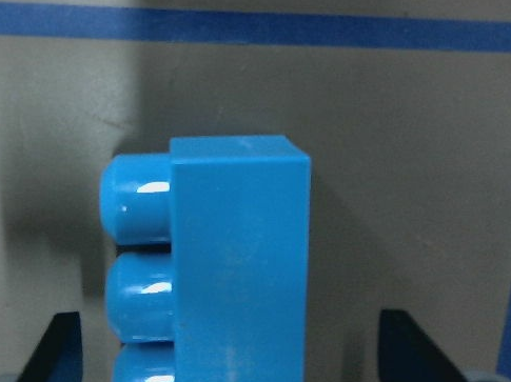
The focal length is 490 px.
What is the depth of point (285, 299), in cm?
13.7
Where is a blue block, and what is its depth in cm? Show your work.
Position in the image: (207, 315)
Edge pixels: (115, 264), (306, 264)
Size in the image = 306 − 115 = 191 px
Physical size ≈ 5.6 cm
Distance = focal length × physical size / size in the image = 490 × 5.6 / 191 = 14.4 cm
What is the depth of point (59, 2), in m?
0.15
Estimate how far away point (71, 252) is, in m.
0.17
